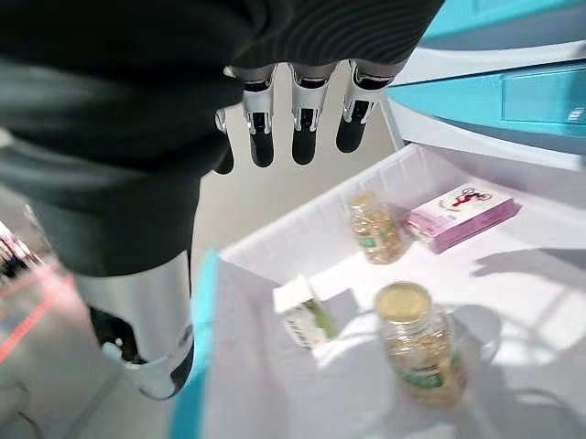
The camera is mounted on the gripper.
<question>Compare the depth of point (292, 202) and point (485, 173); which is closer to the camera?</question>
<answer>point (485, 173)</answer>
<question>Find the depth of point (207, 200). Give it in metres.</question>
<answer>0.69</answer>
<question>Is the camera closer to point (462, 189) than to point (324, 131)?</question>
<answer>yes</answer>
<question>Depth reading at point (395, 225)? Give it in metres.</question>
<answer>0.41</answer>
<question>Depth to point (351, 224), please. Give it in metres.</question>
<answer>0.41</answer>
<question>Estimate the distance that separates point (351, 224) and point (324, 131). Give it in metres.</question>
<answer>0.33</answer>
